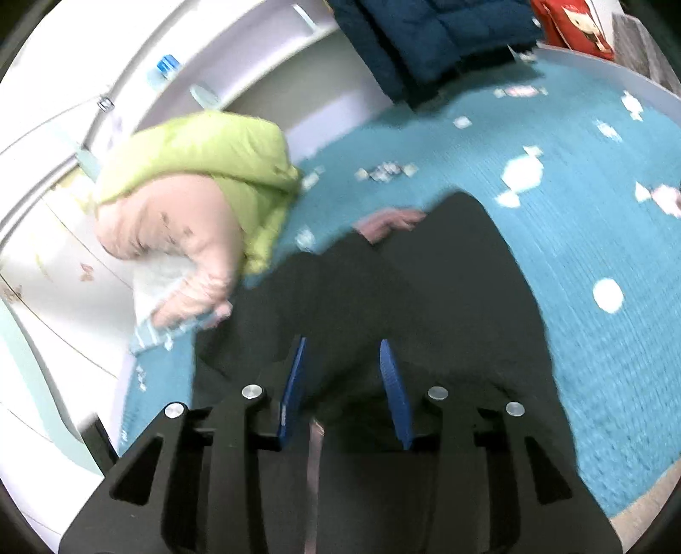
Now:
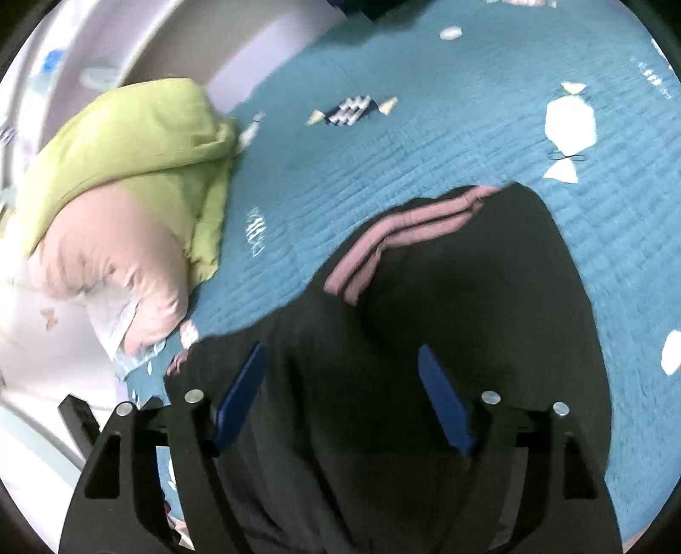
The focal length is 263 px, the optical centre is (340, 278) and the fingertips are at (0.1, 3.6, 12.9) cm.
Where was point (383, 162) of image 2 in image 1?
[399, 202]
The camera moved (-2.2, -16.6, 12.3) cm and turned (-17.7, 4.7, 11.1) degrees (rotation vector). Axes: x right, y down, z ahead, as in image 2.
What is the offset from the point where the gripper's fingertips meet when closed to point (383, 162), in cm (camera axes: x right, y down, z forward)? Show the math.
Same point in image 1: (399, 202)
Lens distortion: small
Corrected for the turn = (399, 202) rotated by (17.7, -4.7, -11.1) degrees = (358, 94)
Parallax in y = 94 − 162 = -68 px
Pixels from centre = 94 − 278 = -184 px
Depth = (focal length × move down − pixels from centre × move ahead) ÷ parallax = (263 × (-16.6) − (-184) × 12.3) ÷ (-68) = (-4365.8 − (-2263.2)) ÷ (-68) = -2102.6 ÷ (-68) = 30.9 cm
Right of the camera ≈ 5.4 cm
Down from the camera ≈ -14.8 cm
Offset = (right, down, depth) − fingertips = (5.4, -14.8, 30.9) − (0.1, 3.6, 12.9) = (5.3, -18.4, 18.0) cm
Would closing now pinch that exact spot? no
